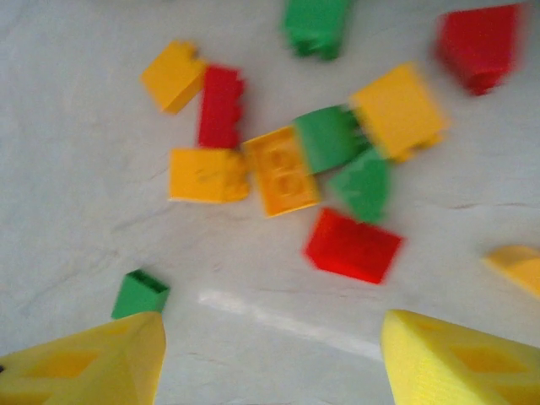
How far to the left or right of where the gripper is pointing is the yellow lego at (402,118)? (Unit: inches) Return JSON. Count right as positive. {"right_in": 2.6}
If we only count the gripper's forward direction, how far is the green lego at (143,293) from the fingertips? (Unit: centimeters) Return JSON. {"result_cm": 11.7}
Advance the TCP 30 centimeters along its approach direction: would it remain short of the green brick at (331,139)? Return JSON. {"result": false}
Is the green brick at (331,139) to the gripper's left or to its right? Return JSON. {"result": "right"}
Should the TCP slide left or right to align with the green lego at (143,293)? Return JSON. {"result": "left"}
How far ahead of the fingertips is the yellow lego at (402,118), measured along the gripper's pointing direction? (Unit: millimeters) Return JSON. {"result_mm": 97}
